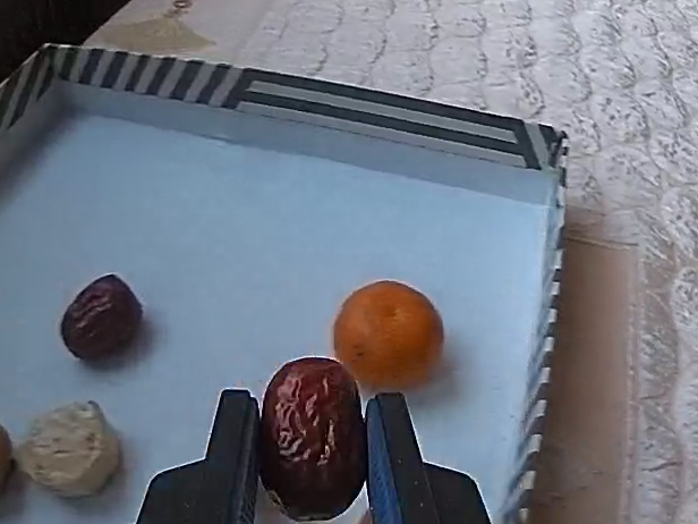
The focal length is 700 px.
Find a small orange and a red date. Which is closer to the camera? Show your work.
Small orange: pixel (388, 330), depth ≈ 19.0 cm
Red date: pixel (313, 432), depth ≈ 11.3 cm
Comparison: 11.3 < 19.0
Answer: red date
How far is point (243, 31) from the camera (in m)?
0.362
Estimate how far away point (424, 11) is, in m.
0.380
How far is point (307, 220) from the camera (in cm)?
25.6
